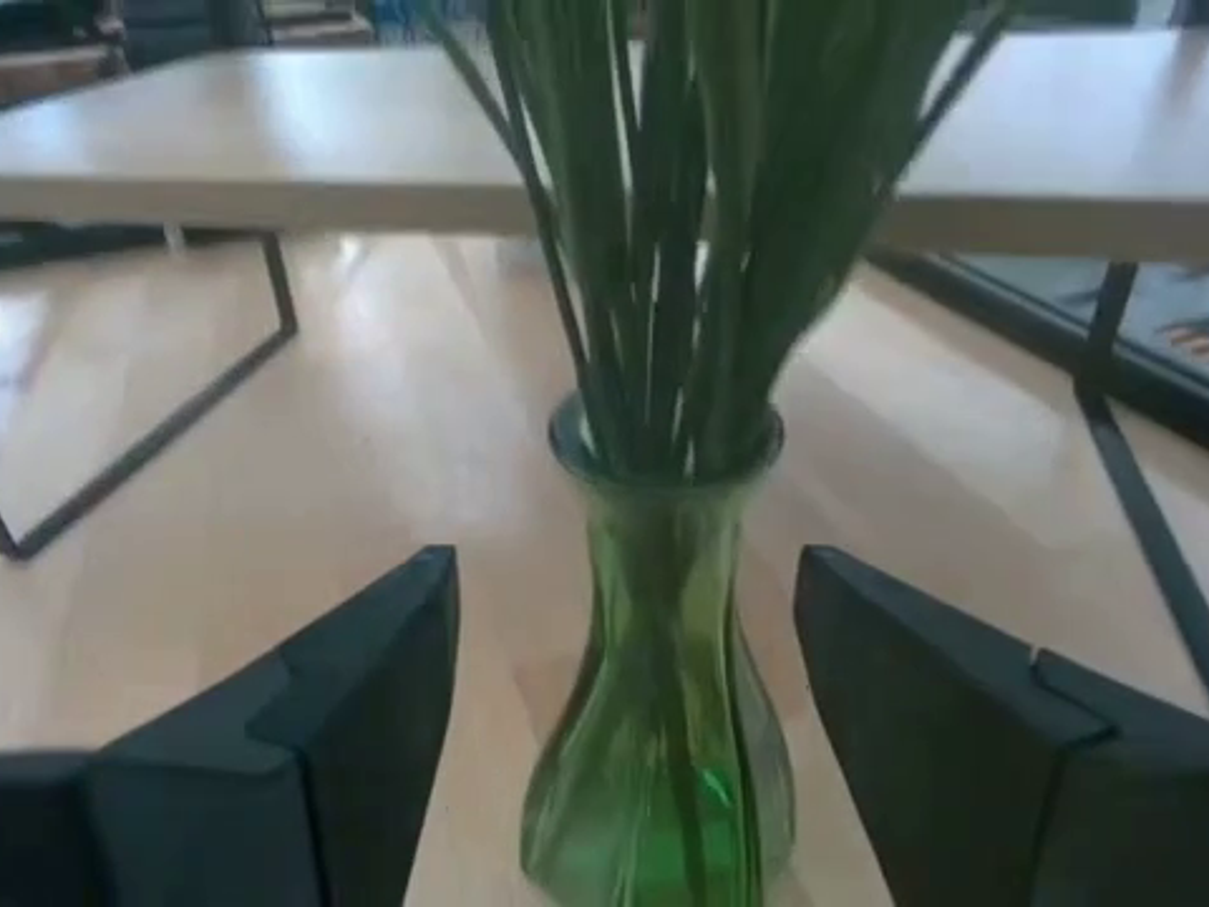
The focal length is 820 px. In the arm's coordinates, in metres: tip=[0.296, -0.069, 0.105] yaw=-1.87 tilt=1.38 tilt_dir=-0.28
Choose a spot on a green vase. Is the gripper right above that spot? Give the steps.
Green vase: at (656, 719)
Spot straight below the gripper: below the image
Gap right in the image: about 0.003 m
Gap up in the image: about 0.024 m
Image right, in the arm's axes = (cos(yaw), sin(yaw)) = (cos(-1.87), sin(-1.87)) = (-0.295, -0.956)
Image up, in the arm's axes = (-sin(yaw), cos(yaw)) = (0.956, -0.295)
Move = gap right * image right + gap up * image up = 0.003 * (-0.295, -0.956) + 0.024 * (0.956, -0.295) = (0.022, -0.010) m
Goal = tip + move = (0.296, -0.069) + (0.022, -0.010) = (0.318, -0.079) m
Length of the move = sqrt(0.022^2 + (-0.010)^2) = 0.024 m
Lined up (within 0.02 m)? 0.024 >= 0.02, so no
